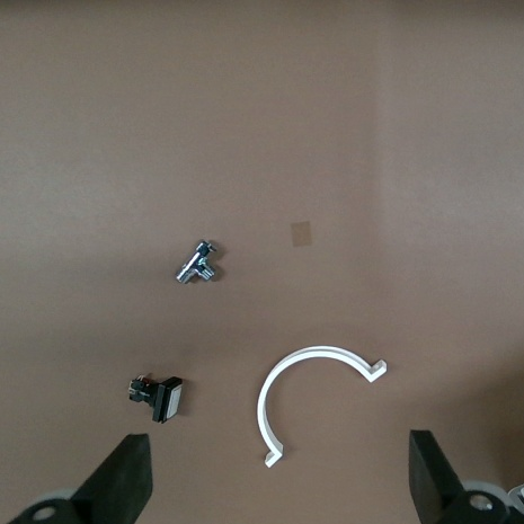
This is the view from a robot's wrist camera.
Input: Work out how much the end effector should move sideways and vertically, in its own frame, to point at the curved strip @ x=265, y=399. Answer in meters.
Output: 0.047 meters to the left, 0.127 meters down
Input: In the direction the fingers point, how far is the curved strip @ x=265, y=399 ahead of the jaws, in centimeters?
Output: 37.5 centimeters
